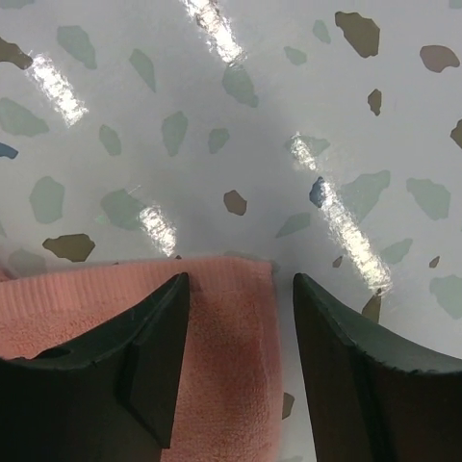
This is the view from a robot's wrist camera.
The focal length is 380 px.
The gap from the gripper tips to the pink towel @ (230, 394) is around 5cm.
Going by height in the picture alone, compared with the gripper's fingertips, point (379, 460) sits lower.
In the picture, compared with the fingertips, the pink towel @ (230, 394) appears lower.
